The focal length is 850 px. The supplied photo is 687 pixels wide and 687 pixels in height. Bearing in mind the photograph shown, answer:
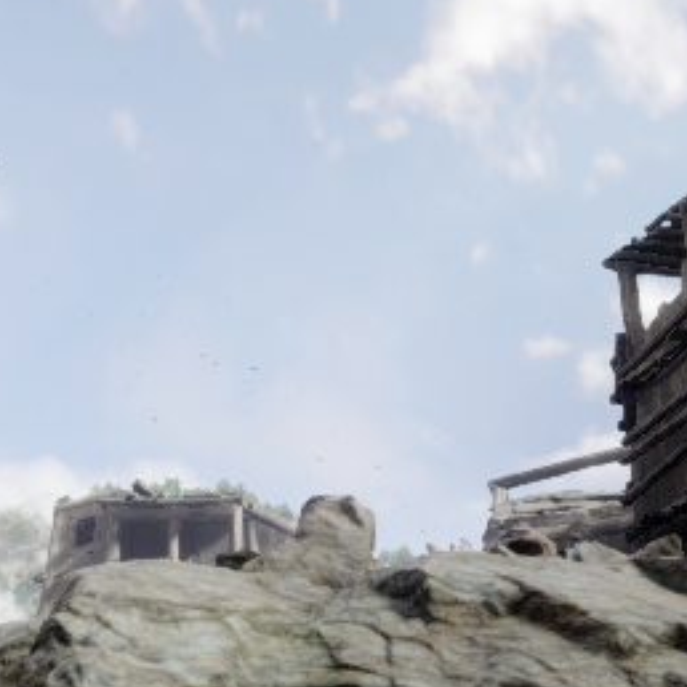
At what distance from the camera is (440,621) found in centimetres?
493

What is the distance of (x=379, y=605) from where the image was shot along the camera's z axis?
16.9 feet

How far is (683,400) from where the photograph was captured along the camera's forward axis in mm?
15203

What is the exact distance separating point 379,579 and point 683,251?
48.2 ft

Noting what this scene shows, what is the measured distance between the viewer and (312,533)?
19.8 feet

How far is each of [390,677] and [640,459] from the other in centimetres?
1355

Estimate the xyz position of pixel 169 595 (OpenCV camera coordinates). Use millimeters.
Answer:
(-999, 1491, 4866)

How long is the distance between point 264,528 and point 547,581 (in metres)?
28.4

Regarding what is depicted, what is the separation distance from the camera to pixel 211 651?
4435 millimetres

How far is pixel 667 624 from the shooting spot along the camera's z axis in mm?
4708

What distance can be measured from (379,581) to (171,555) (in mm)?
26192

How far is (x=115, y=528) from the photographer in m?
30.8

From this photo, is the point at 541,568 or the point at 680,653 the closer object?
the point at 680,653

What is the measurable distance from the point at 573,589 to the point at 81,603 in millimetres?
2915

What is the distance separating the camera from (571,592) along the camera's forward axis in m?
5.06

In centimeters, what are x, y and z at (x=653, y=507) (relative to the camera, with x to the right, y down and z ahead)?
(596, 324, 1591)

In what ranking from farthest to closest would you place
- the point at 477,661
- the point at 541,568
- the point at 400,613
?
the point at 541,568 → the point at 400,613 → the point at 477,661

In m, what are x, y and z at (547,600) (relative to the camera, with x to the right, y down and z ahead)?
(1.23, 1.57, 4.96)

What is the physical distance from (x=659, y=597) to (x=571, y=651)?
3.77 feet

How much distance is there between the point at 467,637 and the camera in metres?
4.82

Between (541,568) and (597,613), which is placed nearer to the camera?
(597,613)

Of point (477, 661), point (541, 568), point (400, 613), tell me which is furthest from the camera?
point (541, 568)

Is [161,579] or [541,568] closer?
[161,579]
